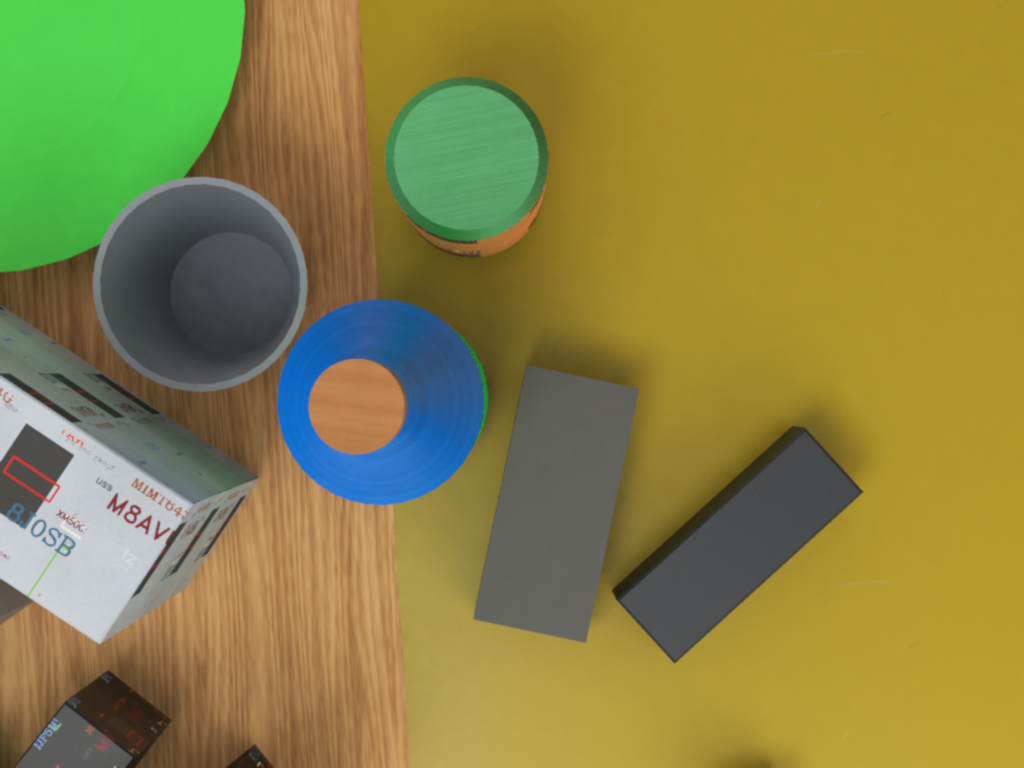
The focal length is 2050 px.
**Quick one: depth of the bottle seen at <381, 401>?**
Looks like 639 mm.

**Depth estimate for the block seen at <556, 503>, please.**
Roughly 902 mm.

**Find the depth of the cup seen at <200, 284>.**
936 mm, roughly.

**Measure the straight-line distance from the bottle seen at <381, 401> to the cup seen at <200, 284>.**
Straight line: 318 mm.

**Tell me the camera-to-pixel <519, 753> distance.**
Its depth is about 942 mm.

